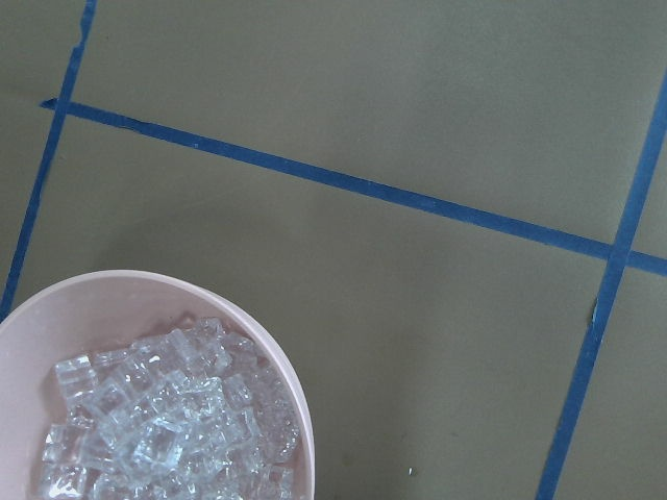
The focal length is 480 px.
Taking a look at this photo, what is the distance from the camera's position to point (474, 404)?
0.310m

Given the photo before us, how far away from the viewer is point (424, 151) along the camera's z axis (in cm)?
31.9

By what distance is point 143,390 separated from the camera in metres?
0.294

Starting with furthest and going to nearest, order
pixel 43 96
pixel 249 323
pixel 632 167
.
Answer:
pixel 43 96 > pixel 632 167 > pixel 249 323

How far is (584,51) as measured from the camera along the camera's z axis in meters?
0.304

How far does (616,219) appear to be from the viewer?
0.979 feet

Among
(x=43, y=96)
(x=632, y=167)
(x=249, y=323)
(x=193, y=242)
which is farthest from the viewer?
(x=43, y=96)

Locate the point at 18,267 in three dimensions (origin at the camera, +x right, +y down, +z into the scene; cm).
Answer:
(-24.2, 1.4, 36.7)

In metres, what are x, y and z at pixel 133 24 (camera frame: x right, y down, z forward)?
(-0.148, -0.166, 0.356)

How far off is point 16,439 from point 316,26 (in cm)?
32.8

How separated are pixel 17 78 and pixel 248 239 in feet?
0.741

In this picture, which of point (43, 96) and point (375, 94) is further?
point (43, 96)

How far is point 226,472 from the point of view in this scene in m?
0.288

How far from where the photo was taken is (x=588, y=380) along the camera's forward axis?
299mm

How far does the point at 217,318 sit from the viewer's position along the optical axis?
31.3 cm

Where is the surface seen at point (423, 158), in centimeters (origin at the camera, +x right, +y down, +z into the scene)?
(5.9, -5.9, 31.8)

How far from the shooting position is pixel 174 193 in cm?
34.7

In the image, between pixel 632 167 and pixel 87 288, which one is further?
pixel 632 167

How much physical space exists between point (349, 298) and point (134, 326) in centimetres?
14.3

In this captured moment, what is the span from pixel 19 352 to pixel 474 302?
0.901ft

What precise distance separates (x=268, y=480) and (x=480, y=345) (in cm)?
15.6

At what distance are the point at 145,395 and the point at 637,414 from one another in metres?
0.300
